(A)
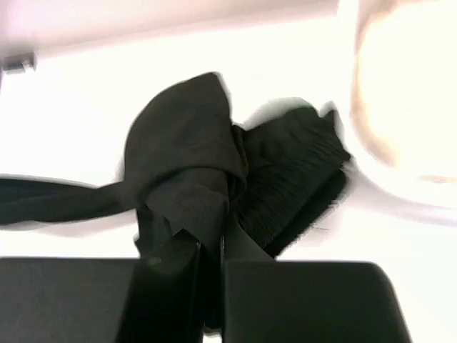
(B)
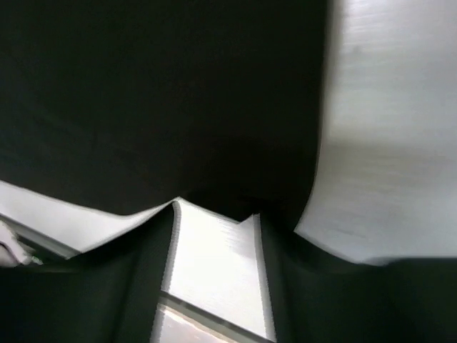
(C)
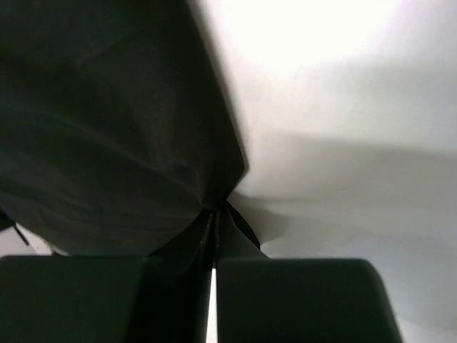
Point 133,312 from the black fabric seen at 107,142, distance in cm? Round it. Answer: 14 centimetres
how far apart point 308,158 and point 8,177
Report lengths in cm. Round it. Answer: 27 centimetres
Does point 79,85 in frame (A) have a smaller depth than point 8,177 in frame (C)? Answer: No
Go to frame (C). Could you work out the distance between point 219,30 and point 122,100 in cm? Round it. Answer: 6 centimetres
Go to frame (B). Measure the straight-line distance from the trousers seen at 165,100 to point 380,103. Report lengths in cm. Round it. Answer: 9 centimetres
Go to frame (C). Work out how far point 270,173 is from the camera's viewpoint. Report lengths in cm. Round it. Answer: 12 centimetres
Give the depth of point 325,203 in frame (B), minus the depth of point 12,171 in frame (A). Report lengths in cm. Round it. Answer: -54 centimetres
